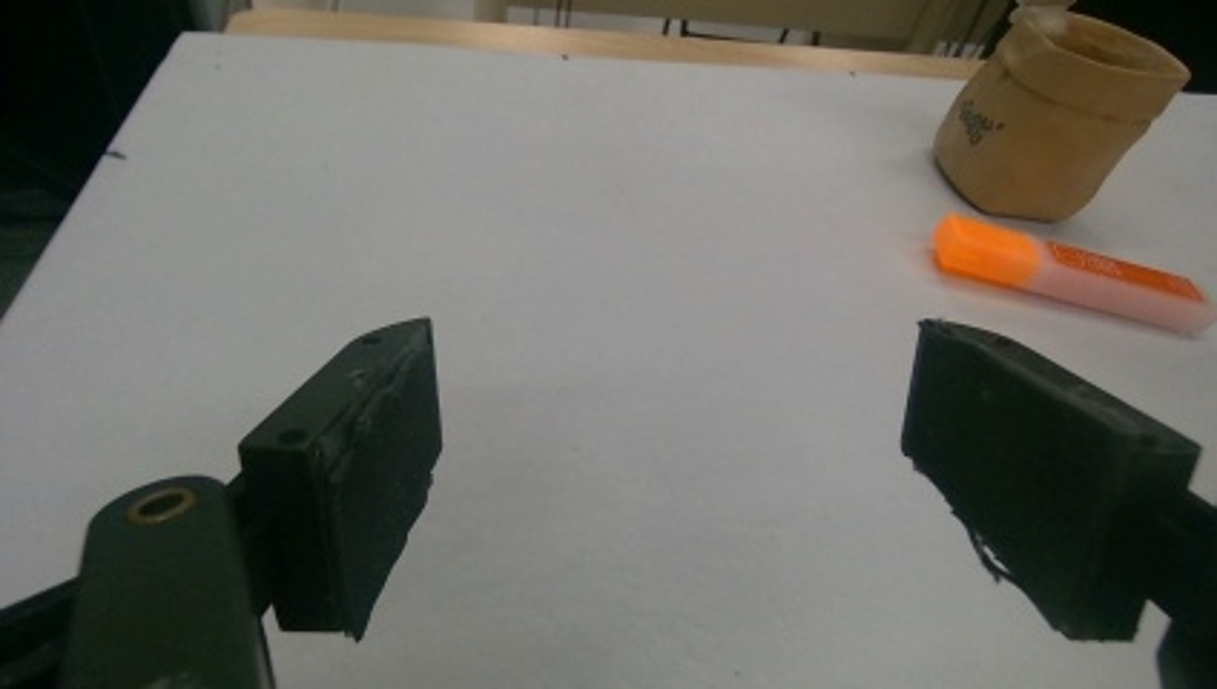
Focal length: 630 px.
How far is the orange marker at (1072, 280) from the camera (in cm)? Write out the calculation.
Real size ~ 2.3 cm
Endpoints: (1067, 301), (1080, 251)
Size in the image = sqrt((1080 - 1067)**2 + (301 - 251)**2) = 52 px
Depth = focal length * real size / size in the image = 630 * 2.3 / 52 = 27.9 cm
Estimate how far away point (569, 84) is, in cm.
35.2
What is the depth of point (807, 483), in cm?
18.2
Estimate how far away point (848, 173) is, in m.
0.325
